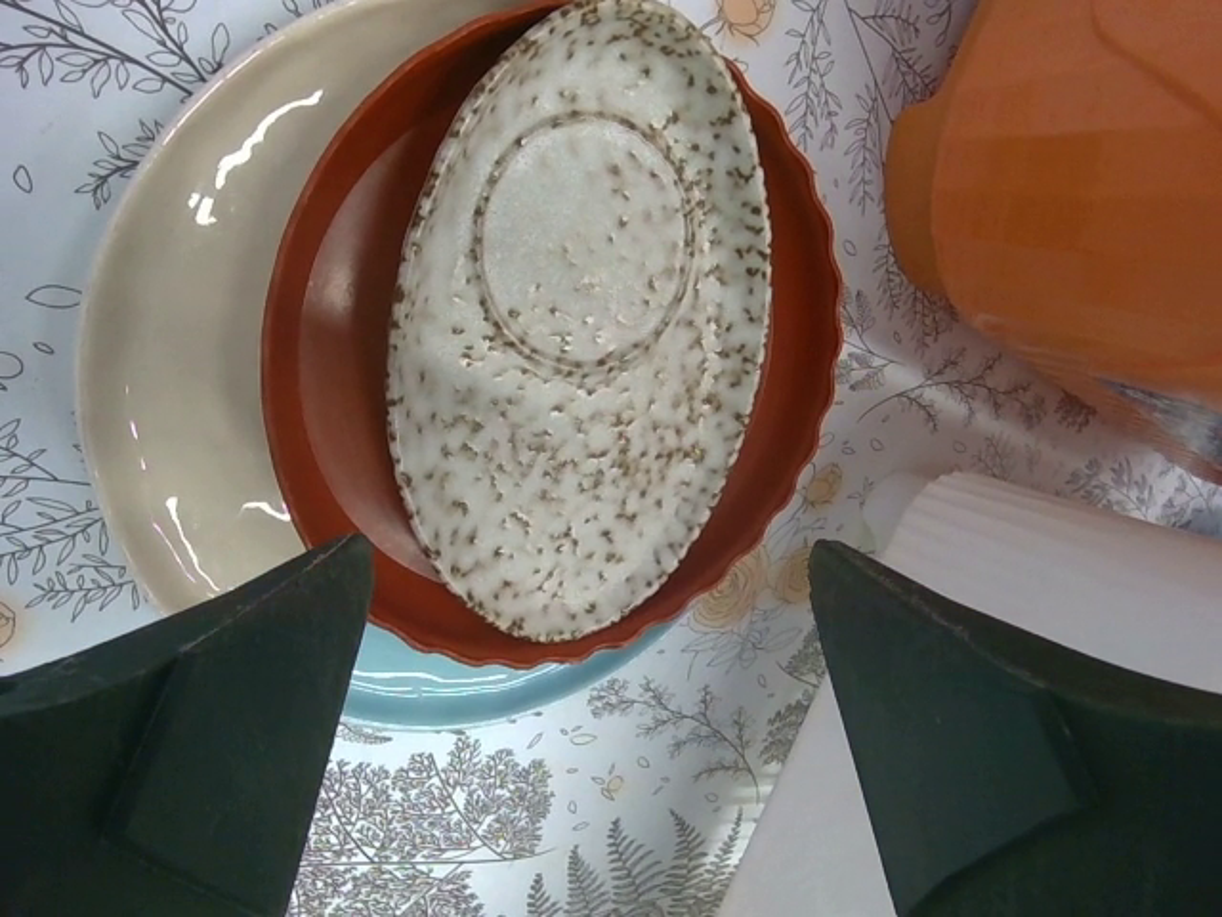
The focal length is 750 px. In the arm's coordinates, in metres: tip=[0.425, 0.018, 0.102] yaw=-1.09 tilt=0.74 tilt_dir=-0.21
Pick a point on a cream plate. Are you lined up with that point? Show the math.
Cream plate: pixel (579, 329)
Going straight down, the gripper lands at: (468, 463)
Error right in the image ~ 0.033 m
Error up in the image ~ 0.035 m
Image right, in the arm's axes = (cos(yaw), sin(yaw)) = (cos(-1.09), sin(-1.09)) = (0.462, -0.887)
Image up, in the arm's axes = (-sin(yaw), cos(yaw)) = (0.887, 0.462)
Move = error right * image right + error up * image up = 0.033 * (0.462, -0.887) + 0.035 * (0.887, 0.462) = (0.046, -0.013) m
Goal = tip + move = (0.425, 0.018) + (0.046, -0.013) = (0.471, 0.005) m
Length of the move = sqrt(0.046**2 + (-0.013)**2) = 0.048 m
Lined up (within 0.02 m)? 0.048 >= 0.02, so no
